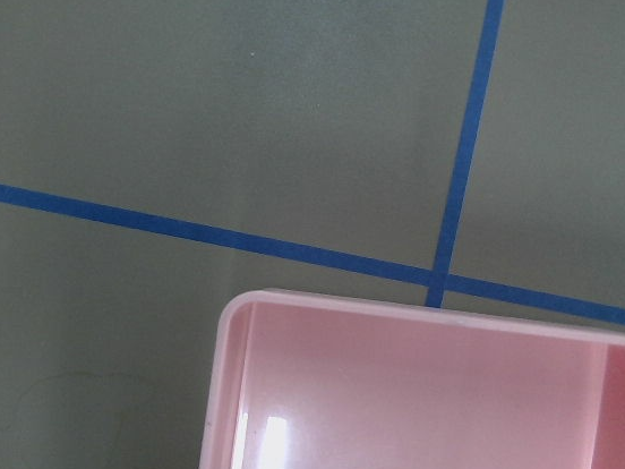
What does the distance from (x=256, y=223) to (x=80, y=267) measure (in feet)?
0.343

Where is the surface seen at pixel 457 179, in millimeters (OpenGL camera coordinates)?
(88, 33, -318)

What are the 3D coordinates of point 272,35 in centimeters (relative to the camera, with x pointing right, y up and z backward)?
(-2.4, 11.7, -30.8)

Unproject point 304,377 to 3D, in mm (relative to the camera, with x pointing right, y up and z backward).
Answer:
(-5, -85, -310)

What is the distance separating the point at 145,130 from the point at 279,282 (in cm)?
11.8

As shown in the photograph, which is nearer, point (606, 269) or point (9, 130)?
point (9, 130)

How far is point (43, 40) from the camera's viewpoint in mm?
297

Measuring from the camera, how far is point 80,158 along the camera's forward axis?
300mm

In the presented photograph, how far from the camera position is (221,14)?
0.305 m

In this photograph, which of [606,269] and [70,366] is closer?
[70,366]

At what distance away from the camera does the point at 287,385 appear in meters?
0.309

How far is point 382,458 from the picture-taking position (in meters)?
0.314

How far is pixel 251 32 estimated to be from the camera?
307mm

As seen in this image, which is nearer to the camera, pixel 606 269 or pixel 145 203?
pixel 145 203

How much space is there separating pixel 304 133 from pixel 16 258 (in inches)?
7.15

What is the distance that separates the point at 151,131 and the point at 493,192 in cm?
20.7

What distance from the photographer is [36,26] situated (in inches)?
11.68

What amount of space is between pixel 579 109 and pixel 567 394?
0.576 feet

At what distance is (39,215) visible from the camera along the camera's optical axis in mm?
299

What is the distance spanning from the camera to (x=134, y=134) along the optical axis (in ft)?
0.991

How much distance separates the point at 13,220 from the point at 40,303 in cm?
5.0
